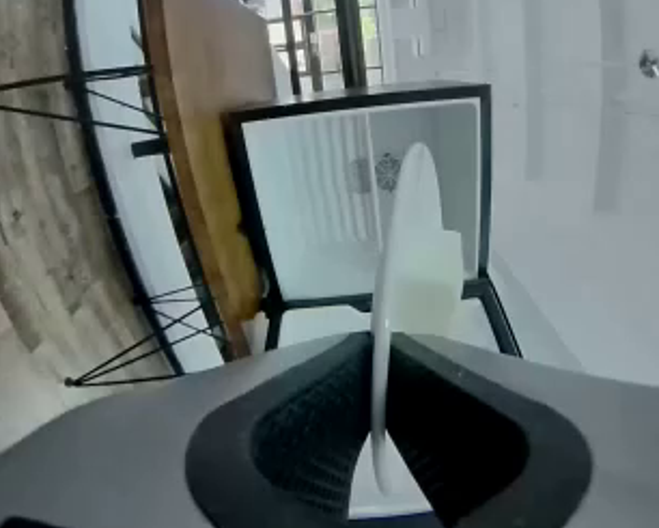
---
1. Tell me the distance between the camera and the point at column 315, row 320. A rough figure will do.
About 83 cm.
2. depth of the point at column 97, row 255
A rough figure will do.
About 129 cm.
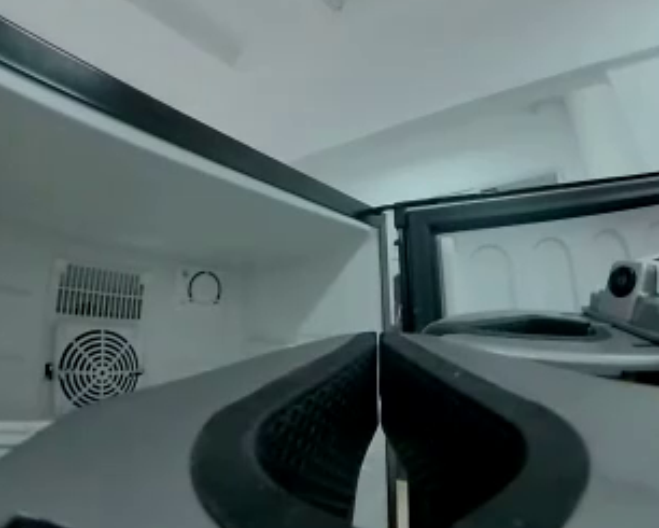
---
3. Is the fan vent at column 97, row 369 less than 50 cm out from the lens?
Yes.
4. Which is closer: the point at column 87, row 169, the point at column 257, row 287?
The point at column 87, row 169.
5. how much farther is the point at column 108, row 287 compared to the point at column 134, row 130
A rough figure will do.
About 19 cm.
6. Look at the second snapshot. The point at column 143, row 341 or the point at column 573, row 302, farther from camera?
The point at column 143, row 341.
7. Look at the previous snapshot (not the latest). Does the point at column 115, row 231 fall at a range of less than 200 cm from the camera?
Yes.
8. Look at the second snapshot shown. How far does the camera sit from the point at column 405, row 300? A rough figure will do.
About 36 cm.
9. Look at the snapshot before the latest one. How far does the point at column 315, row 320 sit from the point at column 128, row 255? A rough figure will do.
About 105 cm.
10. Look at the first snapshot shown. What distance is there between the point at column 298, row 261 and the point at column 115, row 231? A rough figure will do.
About 101 cm.
